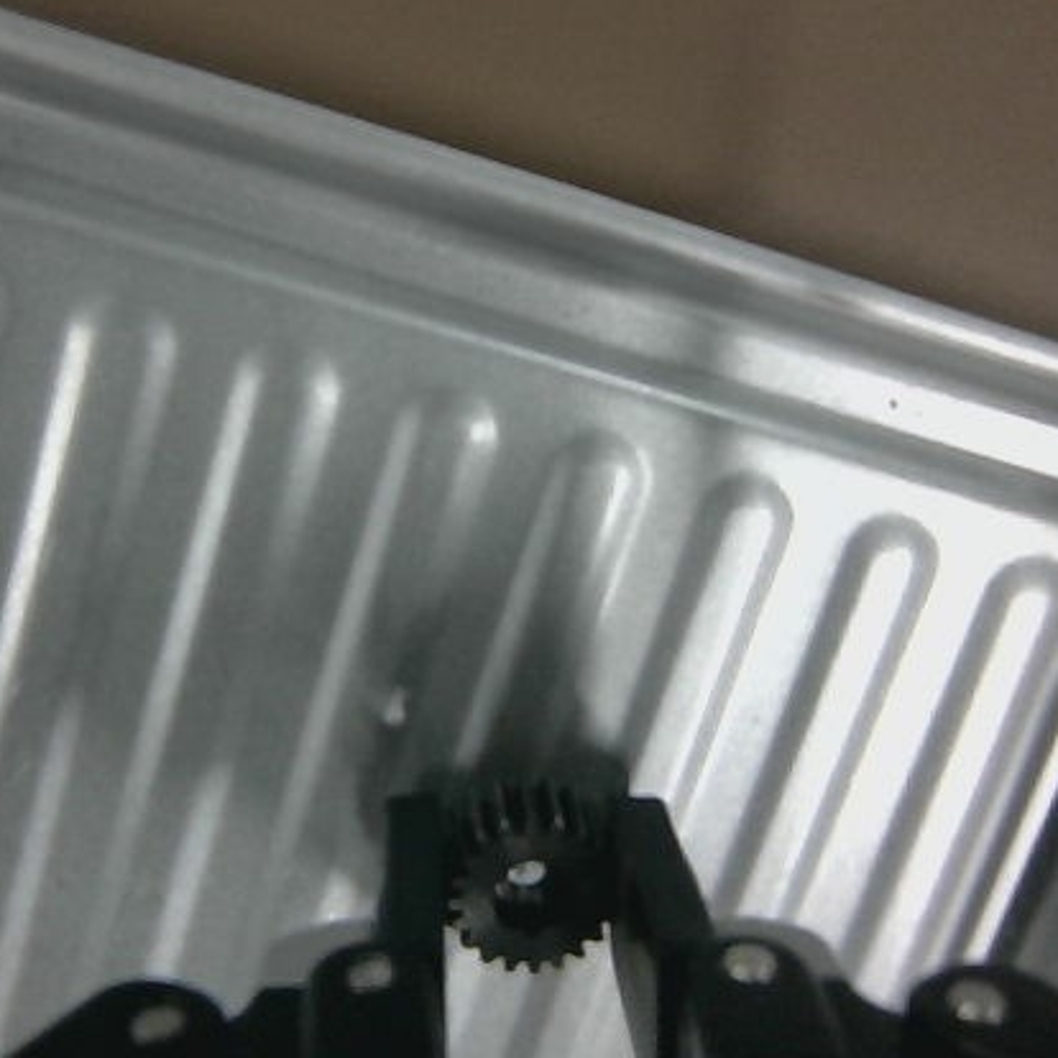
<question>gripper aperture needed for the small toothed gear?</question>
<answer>about 0.018 meters</answer>
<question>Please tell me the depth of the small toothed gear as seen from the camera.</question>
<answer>about 0.141 meters</answer>
